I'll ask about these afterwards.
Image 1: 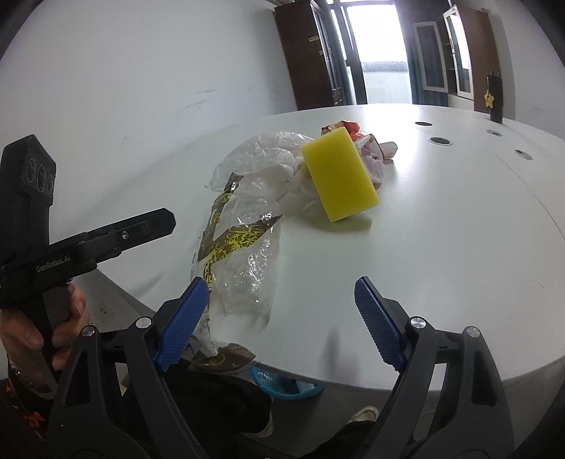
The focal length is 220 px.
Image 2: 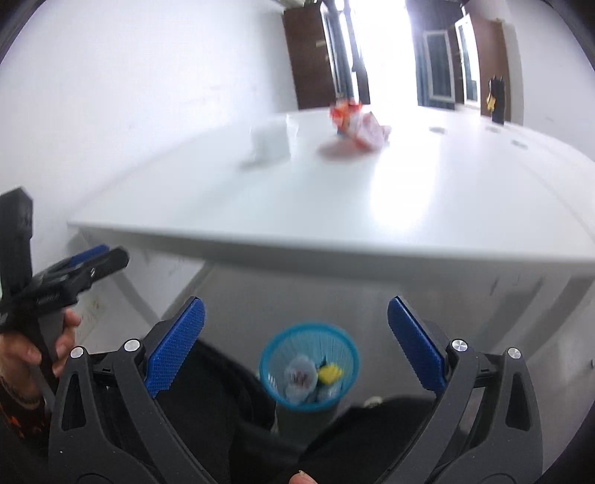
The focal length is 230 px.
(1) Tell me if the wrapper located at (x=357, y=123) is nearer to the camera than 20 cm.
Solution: no
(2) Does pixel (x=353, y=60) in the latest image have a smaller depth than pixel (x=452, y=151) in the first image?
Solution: no
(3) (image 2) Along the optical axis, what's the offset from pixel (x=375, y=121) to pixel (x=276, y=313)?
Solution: 64.9 cm
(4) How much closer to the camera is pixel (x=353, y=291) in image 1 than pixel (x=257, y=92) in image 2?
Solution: 138.0 cm
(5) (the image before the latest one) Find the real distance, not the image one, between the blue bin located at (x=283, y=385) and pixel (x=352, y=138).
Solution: 77.0 cm
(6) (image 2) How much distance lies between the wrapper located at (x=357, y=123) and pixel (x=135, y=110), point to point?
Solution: 95.2 cm
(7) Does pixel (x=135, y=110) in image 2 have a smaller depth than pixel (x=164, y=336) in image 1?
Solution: no
